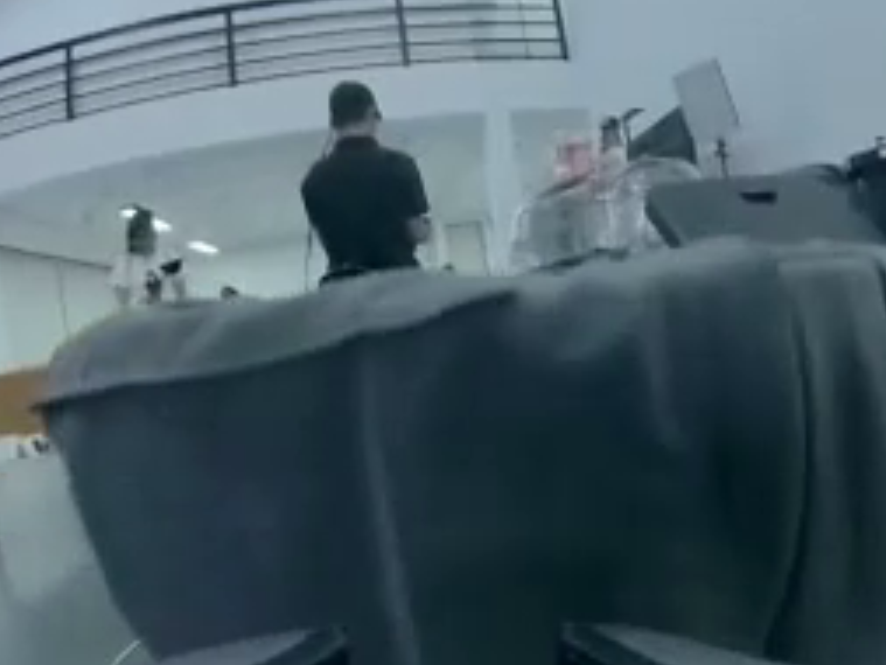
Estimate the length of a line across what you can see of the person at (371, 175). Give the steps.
Real size ≈ 41.1 cm
Edges: (304, 194), (416, 164)
Apparent size = √((416 - 304)² + (194 - 164)²) = 116 px
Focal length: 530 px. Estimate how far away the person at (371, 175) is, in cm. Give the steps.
Depth = focal length · real size / apparent size = 530 · 41.1 / 116 = 187.8 cm
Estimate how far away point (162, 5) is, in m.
3.85
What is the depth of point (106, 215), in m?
5.24
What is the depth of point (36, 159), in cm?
371.2
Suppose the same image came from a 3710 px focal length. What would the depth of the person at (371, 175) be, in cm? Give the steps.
Depth = focal length · real size / apparent size = 3710 · 41.1 / 116 = 1314.5 cm
